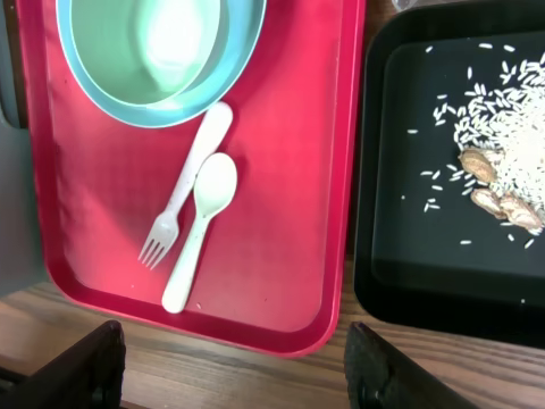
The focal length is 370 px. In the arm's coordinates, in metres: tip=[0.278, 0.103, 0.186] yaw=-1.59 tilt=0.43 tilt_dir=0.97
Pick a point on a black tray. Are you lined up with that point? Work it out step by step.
Black tray: pixel (499, 293)
Where the gripper would land: (327, 204)
Gap right in the image ≈ 0.114 m
Gap up in the image ≈ -0.051 m
Image right, in the arm's axes = (cos(yaw), sin(yaw)) = (cos(-1.59), sin(-1.59)) = (-0.019, -1.000)
Image up, in the arm's axes = (-sin(yaw), cos(yaw)) = (1.000, -0.019)
Move = gap right × image right + gap up × image up = 0.114 × (-0.019, -1.000) + (-0.051) × (1.000, -0.019) = (-0.053, -0.113) m
Target = tip + move = (0.278, 0.103) + (-0.053, -0.113) = (0.225, -0.010) m
Distance to move = √((-0.053)² + (-0.113)²) = 0.125 m
Lined up (within 0.02 m)? 0.125 ≥ 0.02, so no
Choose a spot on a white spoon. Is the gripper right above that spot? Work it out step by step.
White spoon: pixel (216, 185)
Where the gripper would land: (327, 204)
Gap right in the image ≈ -0.087 m
Gap up in the image ≈ 0.009 m
Image right, in the arm's axes = (cos(yaw), sin(yaw)) = (cos(-1.59), sin(-1.59)) = (-0.019, -1.000)
Image up, in the arm's axes = (-sin(yaw), cos(yaw)) = (1.000, -0.019)
Move = gap right × image right + gap up × image up = -0.087 × (-0.019, -1.000) + 0.009 × (1.000, -0.019) = (0.011, 0.087) m
Target = tip + move = (0.278, 0.103) + (0.011, 0.087) = (0.289, 0.190) m
Distance to move = √(0.011² + 0.087²) = 0.088 m
Lined up (within 0.02 m)? 0.088 ≥ 0.02, so no
